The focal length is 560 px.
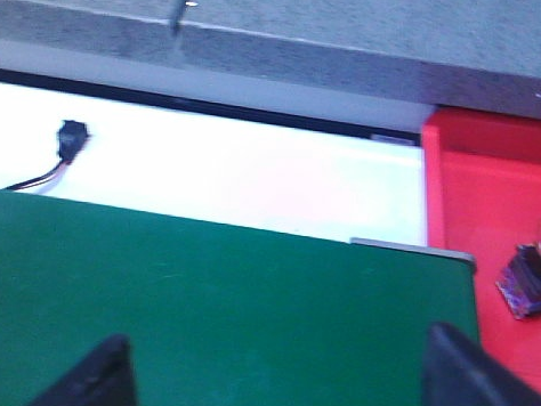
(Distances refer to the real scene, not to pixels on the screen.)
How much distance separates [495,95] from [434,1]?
104 mm

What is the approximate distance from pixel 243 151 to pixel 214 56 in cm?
8.0

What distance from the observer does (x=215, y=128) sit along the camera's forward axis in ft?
1.622

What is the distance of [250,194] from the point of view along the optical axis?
447mm

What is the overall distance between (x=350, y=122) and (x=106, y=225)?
251 millimetres

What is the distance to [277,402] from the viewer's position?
10.72 inches

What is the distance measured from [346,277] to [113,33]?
0.278m

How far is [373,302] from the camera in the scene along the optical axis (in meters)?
0.310

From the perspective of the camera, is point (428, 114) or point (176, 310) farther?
point (428, 114)

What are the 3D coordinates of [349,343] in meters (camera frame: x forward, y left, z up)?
(0.294, -0.042, -0.075)

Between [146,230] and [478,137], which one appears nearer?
[146,230]

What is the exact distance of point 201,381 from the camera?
0.911ft

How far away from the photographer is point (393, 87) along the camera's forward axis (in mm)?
444

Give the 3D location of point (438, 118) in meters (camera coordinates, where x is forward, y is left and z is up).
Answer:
(0.463, -0.139, 0.070)

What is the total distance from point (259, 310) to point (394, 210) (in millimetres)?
183

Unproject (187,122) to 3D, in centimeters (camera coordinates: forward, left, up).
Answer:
(49.7, 7.3, 7.1)

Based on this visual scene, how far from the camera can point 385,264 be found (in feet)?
1.073

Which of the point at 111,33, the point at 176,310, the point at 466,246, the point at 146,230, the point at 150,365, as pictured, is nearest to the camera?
the point at 150,365

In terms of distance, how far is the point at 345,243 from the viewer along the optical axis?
1.101 ft

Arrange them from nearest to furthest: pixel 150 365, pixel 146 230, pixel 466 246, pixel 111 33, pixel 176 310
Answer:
pixel 150 365 → pixel 176 310 → pixel 146 230 → pixel 466 246 → pixel 111 33

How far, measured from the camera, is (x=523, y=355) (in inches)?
14.25
